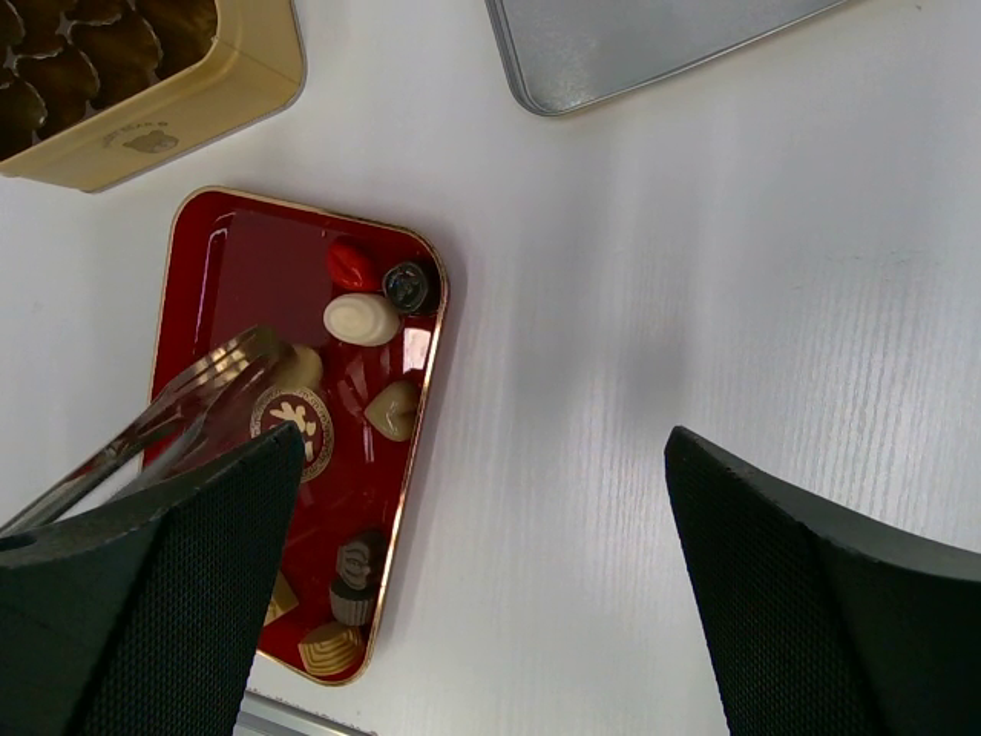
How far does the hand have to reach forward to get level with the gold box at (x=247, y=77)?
19.8 centimeters
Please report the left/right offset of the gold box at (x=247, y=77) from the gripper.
11.2 centimeters left
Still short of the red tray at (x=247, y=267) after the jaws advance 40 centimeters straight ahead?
No
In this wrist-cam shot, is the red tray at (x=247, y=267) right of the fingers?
No
